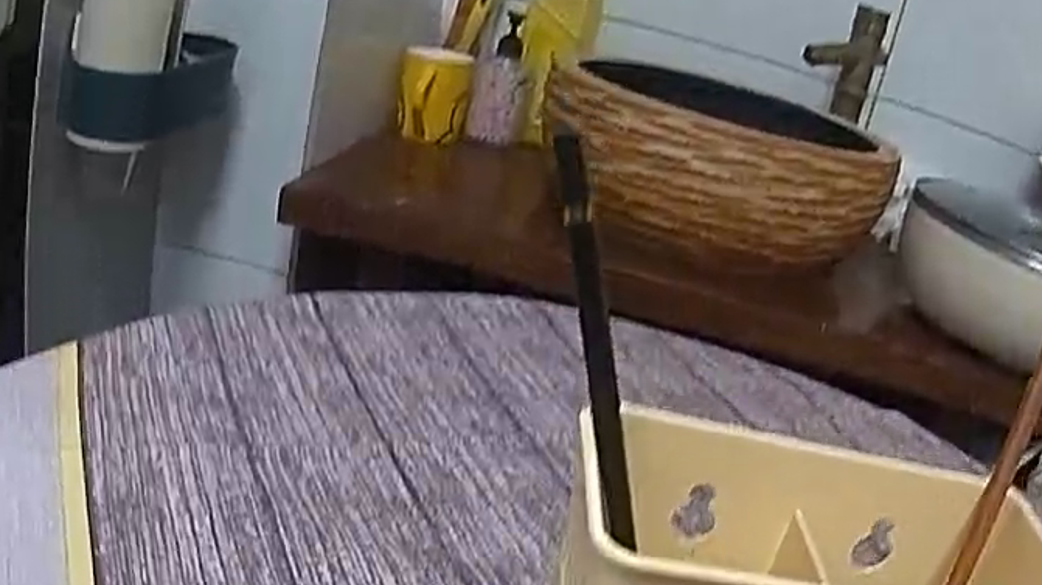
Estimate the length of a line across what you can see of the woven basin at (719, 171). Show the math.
True span ≈ 33.4 cm
Edges: (548, 119), (876, 220)
Span in the image = sqrt((876 - 548)^2 + (220 - 119)^2) = 343 px
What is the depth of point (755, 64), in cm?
115.3
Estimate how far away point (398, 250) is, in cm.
87.8
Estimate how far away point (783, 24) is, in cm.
112.3
